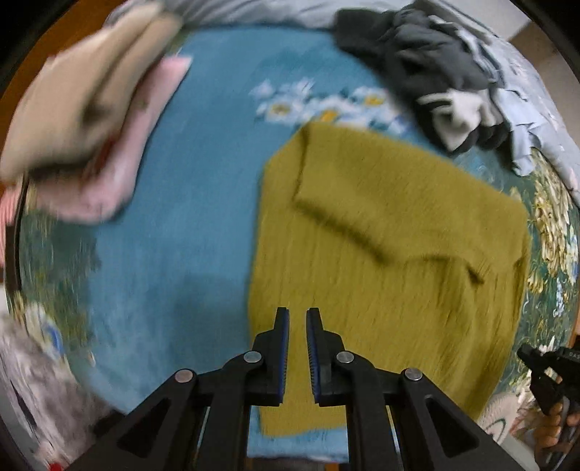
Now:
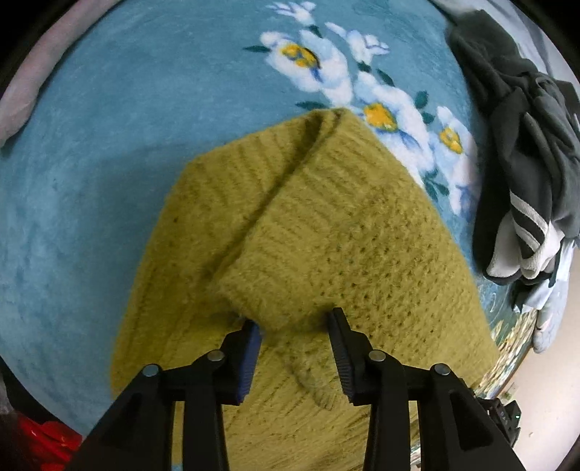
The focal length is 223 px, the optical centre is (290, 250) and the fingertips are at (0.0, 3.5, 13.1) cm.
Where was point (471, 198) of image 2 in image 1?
[408, 119]
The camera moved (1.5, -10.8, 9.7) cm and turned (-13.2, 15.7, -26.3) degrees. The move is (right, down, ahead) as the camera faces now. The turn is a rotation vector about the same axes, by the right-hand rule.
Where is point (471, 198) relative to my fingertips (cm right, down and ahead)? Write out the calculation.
In image 1: (408, 119)
Lens distortion: too large to triangulate
Estimated depth ≈ 14.0 cm
Right of the camera ≈ 15.5 cm
Down from the camera ≈ -4.5 cm
From the fingertips = (right, down, depth) - fingertips = (15.5, -4.5, 14.0) - (0.0, 3.5, 13.1) = (15.5, -8.0, 0.9) cm
Between the fingers? no
